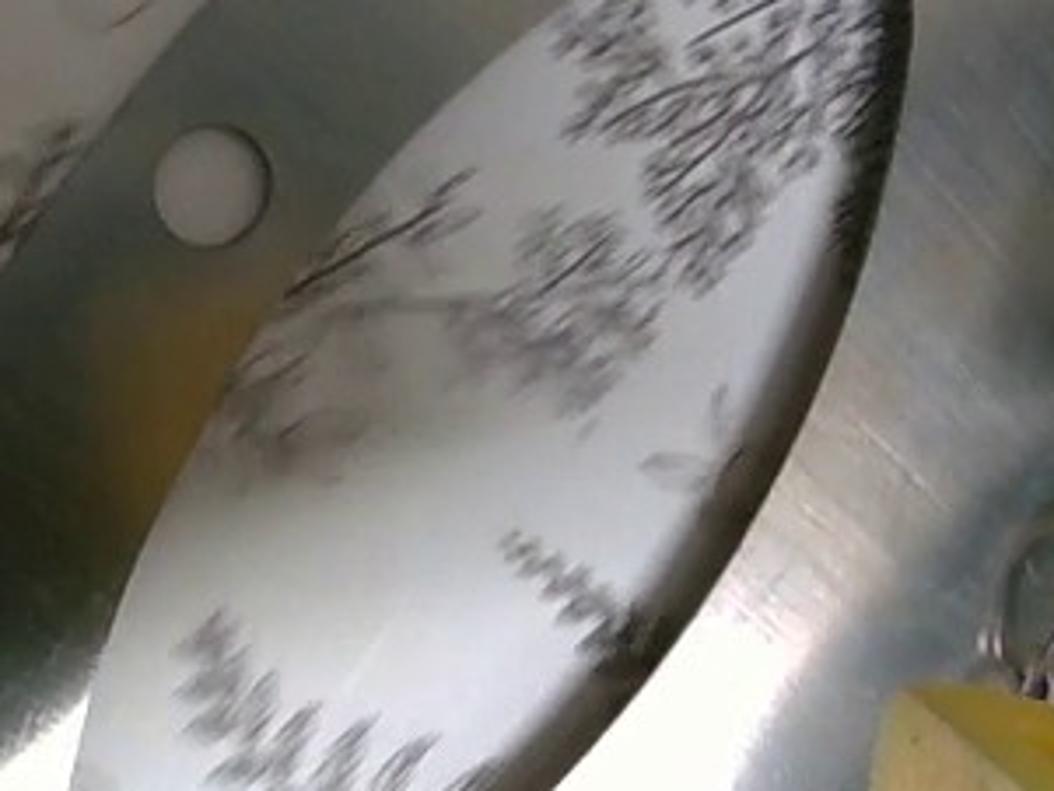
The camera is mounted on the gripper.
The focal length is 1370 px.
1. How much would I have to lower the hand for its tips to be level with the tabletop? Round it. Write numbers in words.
Two centimetres
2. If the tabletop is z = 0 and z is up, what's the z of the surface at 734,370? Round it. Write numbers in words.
Zero centimetres
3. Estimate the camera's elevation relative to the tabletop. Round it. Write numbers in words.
Nine centimetres
